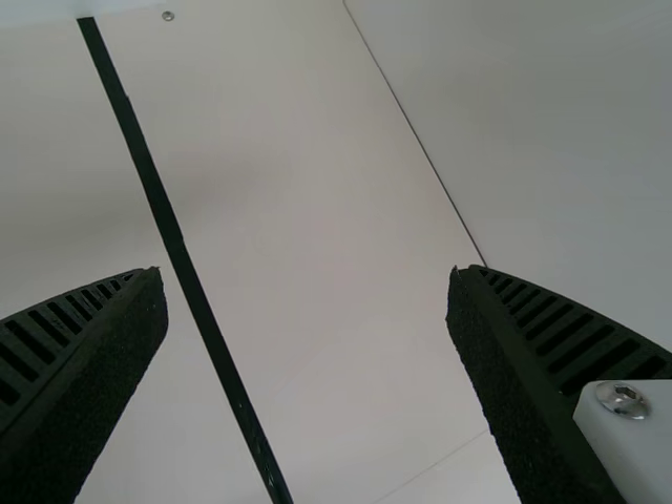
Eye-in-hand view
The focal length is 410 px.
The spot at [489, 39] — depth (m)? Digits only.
0.368
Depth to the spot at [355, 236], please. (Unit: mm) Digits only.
462
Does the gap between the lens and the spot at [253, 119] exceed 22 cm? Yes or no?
Yes.
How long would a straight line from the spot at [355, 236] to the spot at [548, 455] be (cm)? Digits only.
40.3
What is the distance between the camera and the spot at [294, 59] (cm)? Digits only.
51.2
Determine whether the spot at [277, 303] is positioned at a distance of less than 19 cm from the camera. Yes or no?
No.
